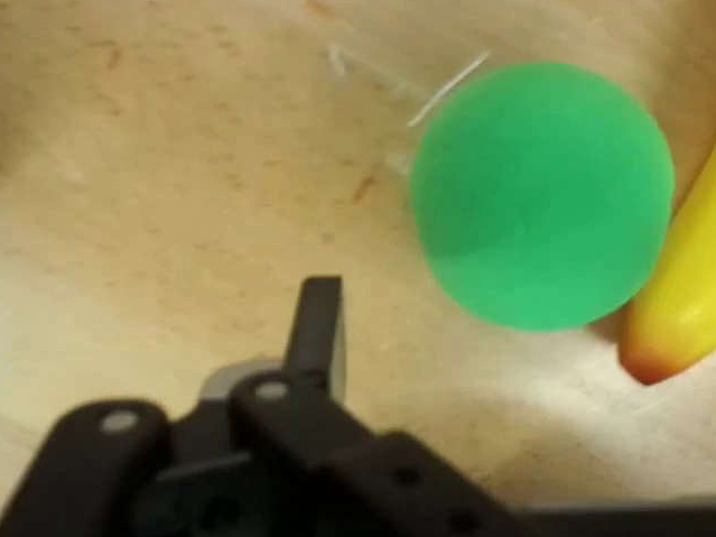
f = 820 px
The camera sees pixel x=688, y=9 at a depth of 21.2 cm.
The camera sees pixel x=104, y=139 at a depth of 21.7 cm.
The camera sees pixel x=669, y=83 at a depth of 21.7 cm.
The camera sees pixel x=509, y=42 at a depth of 21.4 cm.
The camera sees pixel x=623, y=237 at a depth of 19.2 cm.
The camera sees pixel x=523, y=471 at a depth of 24.2 cm.
